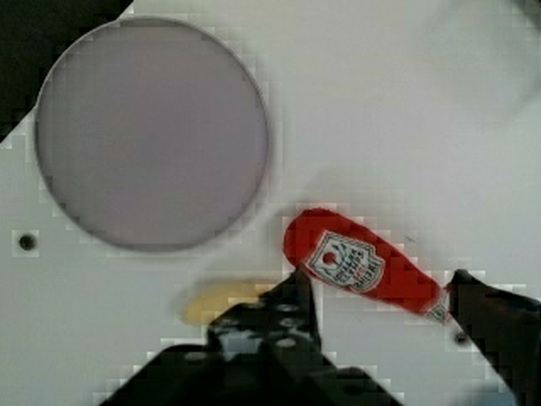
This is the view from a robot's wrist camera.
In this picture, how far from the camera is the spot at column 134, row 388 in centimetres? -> 9.5 cm.
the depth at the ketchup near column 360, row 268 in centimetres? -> 52.8 cm.
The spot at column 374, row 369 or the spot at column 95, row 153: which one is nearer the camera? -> The spot at column 95, row 153.
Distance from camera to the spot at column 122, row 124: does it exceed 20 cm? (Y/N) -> Y.
